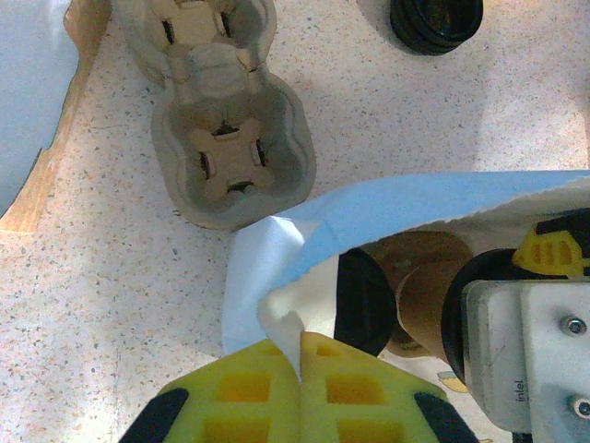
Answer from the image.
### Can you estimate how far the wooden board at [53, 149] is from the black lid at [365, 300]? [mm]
252 mm.

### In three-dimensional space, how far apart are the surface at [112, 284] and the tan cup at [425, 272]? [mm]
245 mm.

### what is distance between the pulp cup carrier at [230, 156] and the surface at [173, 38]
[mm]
101 mm.

